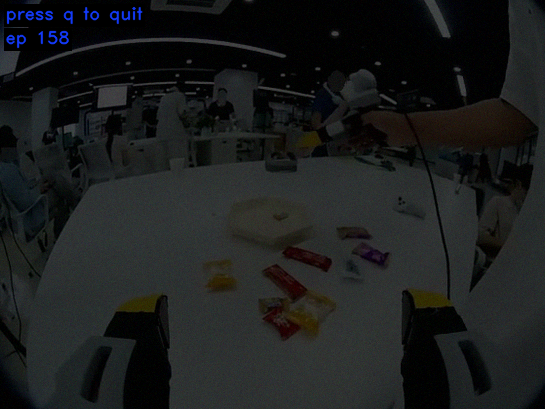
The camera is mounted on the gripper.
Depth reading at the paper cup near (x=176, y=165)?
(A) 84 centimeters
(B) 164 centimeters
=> (A)
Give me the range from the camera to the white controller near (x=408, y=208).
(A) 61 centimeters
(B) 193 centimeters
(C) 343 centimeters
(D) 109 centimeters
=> (A)
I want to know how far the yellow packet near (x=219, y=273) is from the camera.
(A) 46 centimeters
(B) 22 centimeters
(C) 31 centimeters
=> (C)
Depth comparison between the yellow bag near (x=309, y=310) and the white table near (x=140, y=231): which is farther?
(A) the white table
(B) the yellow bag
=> (A)
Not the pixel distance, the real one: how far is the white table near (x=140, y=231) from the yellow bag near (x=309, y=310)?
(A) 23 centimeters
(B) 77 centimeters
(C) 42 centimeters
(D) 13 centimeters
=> (C)
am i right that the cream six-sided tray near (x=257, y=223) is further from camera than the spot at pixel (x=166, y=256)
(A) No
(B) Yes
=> (B)
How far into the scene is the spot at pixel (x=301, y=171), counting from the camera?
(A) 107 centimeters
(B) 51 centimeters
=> (A)
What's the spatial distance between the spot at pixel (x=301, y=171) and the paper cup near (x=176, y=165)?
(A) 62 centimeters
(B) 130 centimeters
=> (A)
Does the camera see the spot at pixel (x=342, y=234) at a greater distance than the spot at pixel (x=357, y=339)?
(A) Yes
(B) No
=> (A)
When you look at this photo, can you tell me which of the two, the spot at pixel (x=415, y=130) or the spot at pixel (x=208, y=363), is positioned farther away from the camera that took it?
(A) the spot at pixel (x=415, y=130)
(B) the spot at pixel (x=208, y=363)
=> (A)
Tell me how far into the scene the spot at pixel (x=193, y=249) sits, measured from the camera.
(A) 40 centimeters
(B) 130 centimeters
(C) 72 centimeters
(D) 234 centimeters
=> (A)
